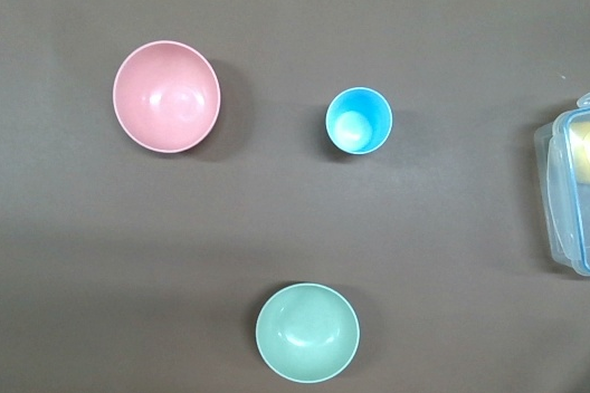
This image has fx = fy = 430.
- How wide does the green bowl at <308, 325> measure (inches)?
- Best guess: 5.4 inches.
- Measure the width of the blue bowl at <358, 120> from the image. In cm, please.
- 8.1 centimeters wide.
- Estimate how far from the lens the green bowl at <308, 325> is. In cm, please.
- The green bowl at <308, 325> sits about 60.9 centimeters away.
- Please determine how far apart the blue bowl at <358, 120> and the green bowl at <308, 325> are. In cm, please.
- Roughly 28.7 centimeters in a straight line.
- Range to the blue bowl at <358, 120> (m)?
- Depth: 0.567 meters.
